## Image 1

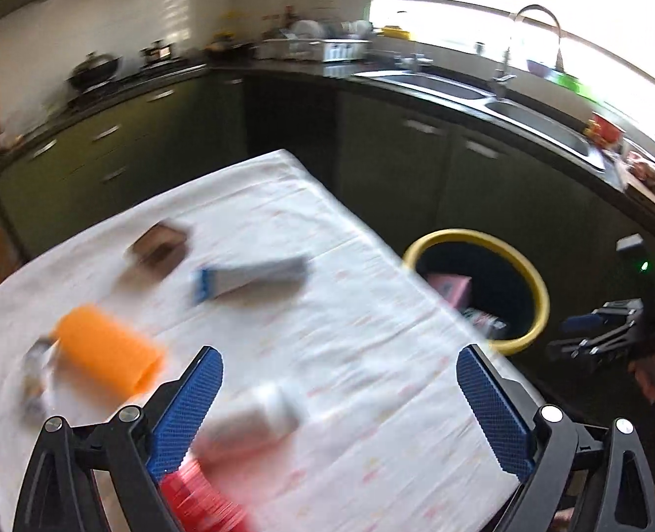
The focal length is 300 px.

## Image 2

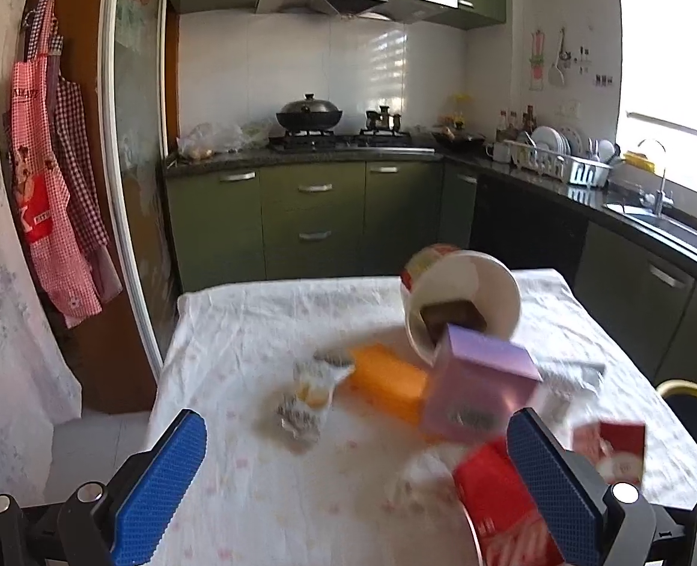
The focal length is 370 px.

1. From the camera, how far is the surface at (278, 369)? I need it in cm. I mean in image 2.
Approx. 39.1 centimetres.
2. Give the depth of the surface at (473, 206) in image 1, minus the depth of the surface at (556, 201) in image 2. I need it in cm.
-30.1 centimetres.
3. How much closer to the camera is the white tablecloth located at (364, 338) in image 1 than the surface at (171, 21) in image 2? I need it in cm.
108.6 centimetres.
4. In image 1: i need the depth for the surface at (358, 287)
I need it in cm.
Approx. 32.4 centimetres.
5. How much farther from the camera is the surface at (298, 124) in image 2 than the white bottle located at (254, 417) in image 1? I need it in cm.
143.4 centimetres.
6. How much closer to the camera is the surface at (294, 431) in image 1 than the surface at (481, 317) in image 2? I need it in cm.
22.2 centimetres.
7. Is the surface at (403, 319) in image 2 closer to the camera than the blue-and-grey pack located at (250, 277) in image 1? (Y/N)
N.
